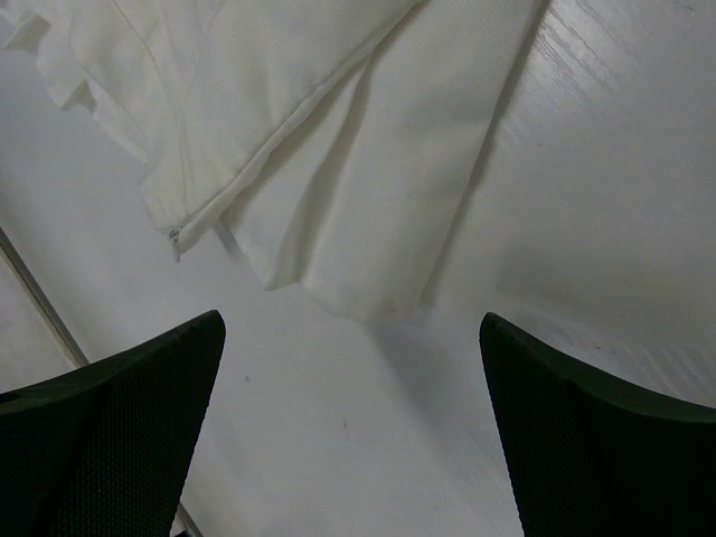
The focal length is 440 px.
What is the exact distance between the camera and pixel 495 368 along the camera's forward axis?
0.131 meters

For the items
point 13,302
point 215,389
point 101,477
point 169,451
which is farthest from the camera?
point 13,302

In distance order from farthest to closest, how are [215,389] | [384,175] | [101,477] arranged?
[215,389], [384,175], [101,477]

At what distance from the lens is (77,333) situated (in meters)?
0.385

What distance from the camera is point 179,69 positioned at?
19.3 cm

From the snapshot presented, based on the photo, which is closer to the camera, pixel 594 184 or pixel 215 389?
pixel 594 184

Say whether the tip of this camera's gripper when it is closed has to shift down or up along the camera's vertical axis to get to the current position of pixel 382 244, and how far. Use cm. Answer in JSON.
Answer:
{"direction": "up", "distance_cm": 2.7}

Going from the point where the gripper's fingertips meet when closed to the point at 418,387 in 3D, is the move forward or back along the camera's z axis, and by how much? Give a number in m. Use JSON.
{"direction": "forward", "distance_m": 0.042}

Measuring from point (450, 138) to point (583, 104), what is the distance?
0.042 metres

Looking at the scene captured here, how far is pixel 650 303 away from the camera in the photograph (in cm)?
13.2

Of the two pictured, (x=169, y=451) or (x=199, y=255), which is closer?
(x=169, y=451)

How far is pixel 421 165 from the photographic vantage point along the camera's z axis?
15.7 cm

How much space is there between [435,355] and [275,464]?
153 mm

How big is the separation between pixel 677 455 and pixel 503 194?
0.339 ft

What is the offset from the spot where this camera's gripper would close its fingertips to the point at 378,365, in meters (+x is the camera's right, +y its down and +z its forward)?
(0.011, 0.026, 0.050)

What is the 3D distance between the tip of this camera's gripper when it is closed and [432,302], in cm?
4.0

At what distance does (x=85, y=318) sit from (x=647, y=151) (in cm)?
40.5

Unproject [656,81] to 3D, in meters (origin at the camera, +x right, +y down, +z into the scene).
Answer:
(0.076, -0.049, 0.115)

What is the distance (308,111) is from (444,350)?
0.107 meters

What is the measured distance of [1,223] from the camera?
405mm

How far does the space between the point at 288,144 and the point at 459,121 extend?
6.9 centimetres

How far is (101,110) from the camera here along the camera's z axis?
0.229 metres

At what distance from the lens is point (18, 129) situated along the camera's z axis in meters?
0.326

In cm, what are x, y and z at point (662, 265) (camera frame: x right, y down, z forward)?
(8.6, 0.0, 12.7)

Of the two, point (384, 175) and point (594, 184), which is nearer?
point (594, 184)

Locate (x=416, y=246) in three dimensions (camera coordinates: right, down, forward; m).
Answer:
(0.018, -0.007, 0.166)

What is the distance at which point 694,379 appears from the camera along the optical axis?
0.431ft
